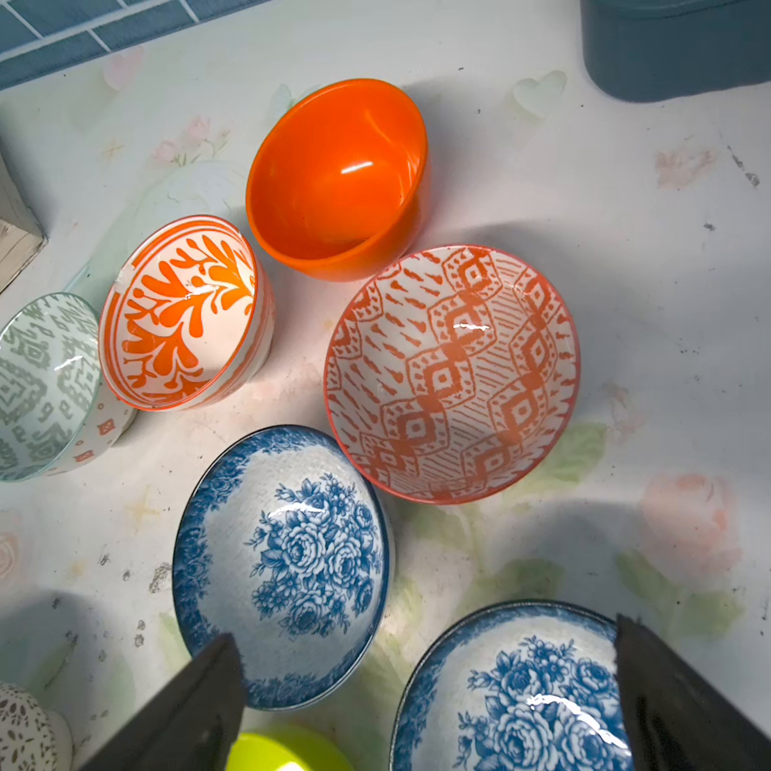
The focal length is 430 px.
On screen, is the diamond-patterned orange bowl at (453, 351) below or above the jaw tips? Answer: above
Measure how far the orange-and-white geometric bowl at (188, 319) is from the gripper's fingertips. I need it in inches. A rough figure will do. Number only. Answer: 11
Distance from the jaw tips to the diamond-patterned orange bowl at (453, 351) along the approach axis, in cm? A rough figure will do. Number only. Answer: 17
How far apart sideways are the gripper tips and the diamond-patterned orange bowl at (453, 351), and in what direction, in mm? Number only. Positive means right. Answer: 19
